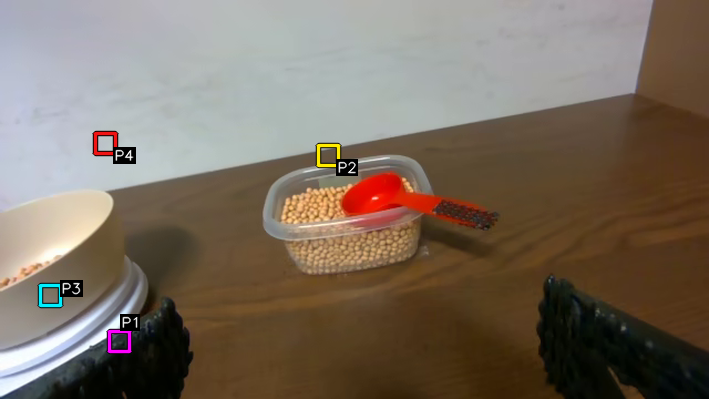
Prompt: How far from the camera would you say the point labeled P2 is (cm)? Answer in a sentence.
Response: The point labeled P2 sits about 59.6 cm away.

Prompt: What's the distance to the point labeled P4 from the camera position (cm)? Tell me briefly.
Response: Approximately 57.9 cm.

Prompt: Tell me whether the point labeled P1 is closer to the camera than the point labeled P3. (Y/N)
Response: Y

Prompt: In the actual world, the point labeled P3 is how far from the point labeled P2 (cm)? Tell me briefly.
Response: Approximately 40.4 cm.

